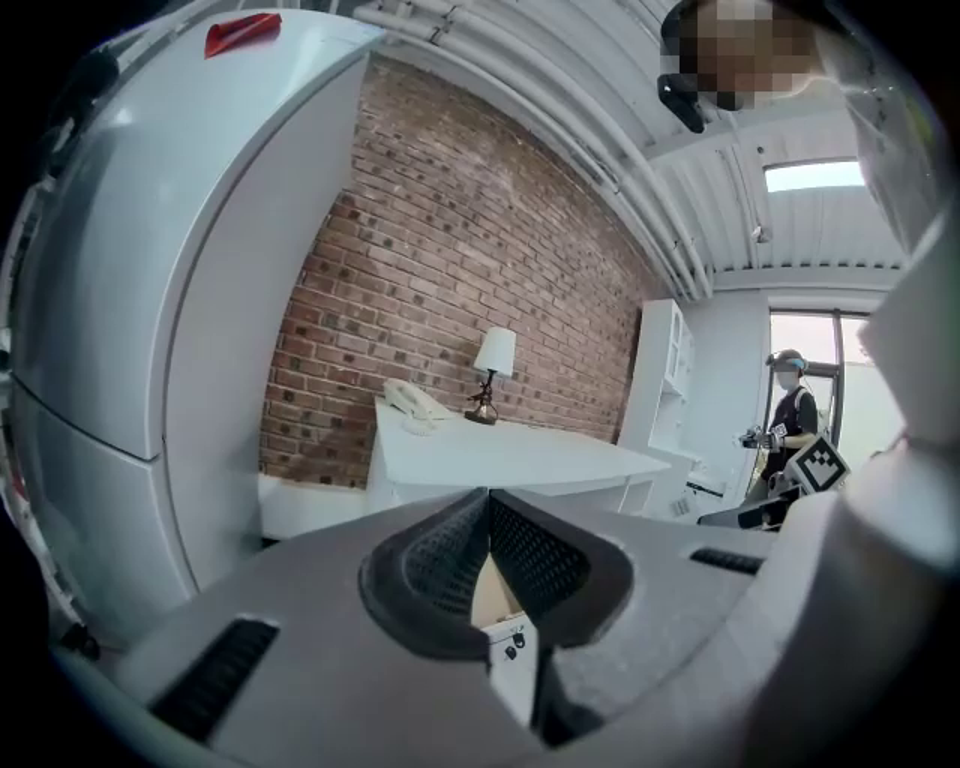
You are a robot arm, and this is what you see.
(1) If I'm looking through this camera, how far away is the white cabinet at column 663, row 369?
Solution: About 1.369 m
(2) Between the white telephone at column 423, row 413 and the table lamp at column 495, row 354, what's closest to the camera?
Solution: The white telephone
